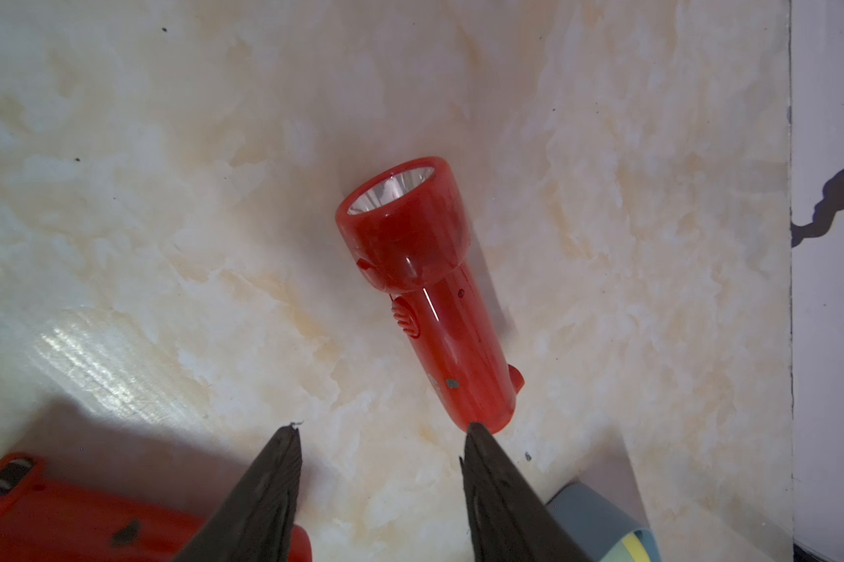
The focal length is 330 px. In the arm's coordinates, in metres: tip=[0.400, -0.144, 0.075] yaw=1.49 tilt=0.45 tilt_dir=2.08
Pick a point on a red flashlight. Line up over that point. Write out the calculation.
Red flashlight: at (400, 217)
Where the gripper would land: (326, 350)
Error right in the picture ≈ 0.016 m
Error up in the picture ≈ 0.060 m
Picture right, in the arm's axes = (cos(yaw), sin(yaw)) = (cos(1.49), sin(1.49)) = (0.081, 0.997)
Picture up, in the arm's axes = (-sin(yaw), cos(yaw)) = (-0.997, 0.081)
Move = error right × picture right + error up × picture up = 0.016 × (0.081, 0.997) + 0.060 × (-0.997, 0.081) = (-0.059, 0.021) m
Target = tip + move = (0.400, -0.144) + (-0.059, 0.021) = (0.341, -0.123) m
Length of the move = √((-0.059)² + 0.021²) = 0.063 m
Already lined up (within 0.02 m)? 0.063 ≥ 0.02, so no
